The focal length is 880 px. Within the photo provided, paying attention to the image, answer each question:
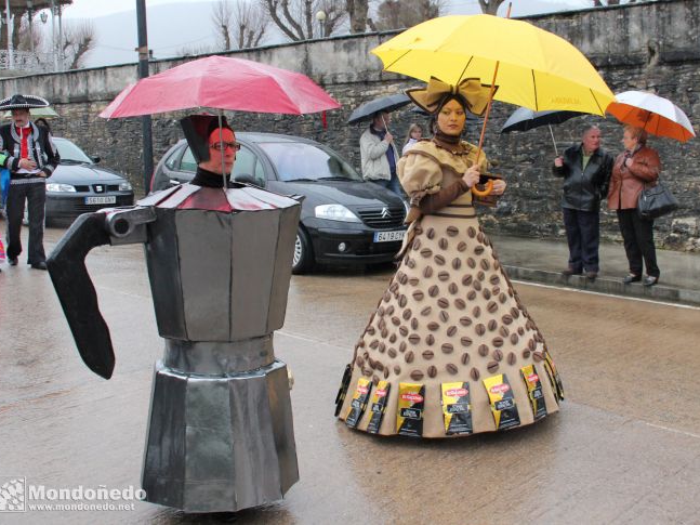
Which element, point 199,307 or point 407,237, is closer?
point 199,307

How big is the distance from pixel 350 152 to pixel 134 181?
7.90 m

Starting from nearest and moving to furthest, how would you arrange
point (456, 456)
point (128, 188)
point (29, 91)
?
point (456, 456), point (128, 188), point (29, 91)

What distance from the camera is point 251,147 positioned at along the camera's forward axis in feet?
36.7

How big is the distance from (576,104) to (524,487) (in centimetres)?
220

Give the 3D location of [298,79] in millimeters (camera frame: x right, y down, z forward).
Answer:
(-231, -812, 3919)

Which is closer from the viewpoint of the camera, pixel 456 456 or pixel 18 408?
pixel 456 456

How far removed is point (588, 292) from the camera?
9.70m

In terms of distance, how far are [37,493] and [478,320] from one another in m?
2.37

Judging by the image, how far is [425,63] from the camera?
5.21 meters

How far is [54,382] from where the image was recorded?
5969 mm

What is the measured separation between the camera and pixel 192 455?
3.61 m

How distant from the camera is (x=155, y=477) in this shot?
3.69 m

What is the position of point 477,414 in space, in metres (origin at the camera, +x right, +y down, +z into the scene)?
(0.67, 0.80, 4.63)

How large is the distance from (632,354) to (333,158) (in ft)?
19.3

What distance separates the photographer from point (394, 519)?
3.89 meters

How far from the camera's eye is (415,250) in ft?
16.0

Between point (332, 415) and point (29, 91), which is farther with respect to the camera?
point (29, 91)

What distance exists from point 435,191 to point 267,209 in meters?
1.51

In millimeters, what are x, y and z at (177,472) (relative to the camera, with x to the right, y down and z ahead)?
(-706, 862, 3628)

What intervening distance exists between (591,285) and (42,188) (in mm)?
6488

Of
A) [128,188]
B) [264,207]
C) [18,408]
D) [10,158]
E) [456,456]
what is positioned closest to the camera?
[264,207]

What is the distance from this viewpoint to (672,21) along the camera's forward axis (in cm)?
1192
